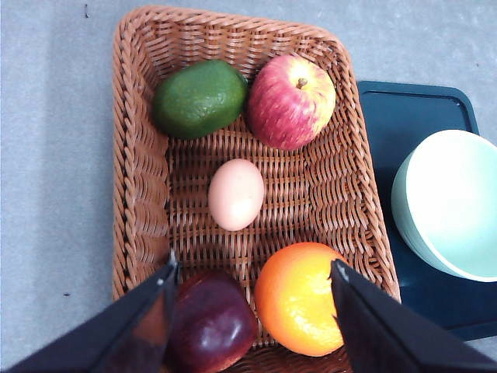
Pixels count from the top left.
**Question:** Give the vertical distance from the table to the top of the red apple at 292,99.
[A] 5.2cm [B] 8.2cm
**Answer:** B

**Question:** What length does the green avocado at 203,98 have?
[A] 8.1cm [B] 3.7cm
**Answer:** A

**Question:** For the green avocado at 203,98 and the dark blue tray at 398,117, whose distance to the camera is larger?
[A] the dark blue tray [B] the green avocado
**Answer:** A

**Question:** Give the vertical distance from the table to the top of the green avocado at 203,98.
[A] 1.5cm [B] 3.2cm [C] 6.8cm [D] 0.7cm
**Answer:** C

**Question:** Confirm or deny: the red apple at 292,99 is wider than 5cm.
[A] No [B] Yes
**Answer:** B

